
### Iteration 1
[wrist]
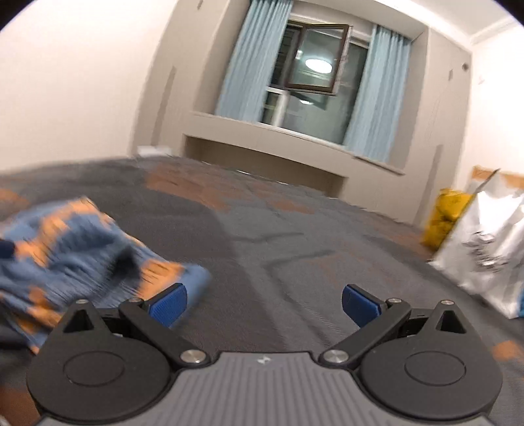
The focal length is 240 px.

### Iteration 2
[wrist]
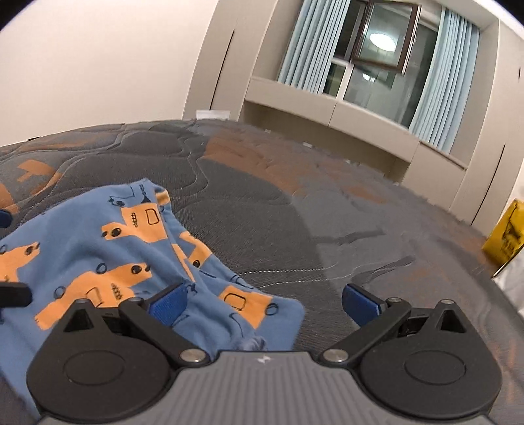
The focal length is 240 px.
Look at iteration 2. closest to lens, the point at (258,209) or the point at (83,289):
The point at (83,289)
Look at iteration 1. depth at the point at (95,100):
1295 mm
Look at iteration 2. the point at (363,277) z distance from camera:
280 mm
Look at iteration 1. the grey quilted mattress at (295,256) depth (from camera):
409 mm
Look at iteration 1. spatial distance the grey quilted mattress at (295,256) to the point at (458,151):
2186 mm
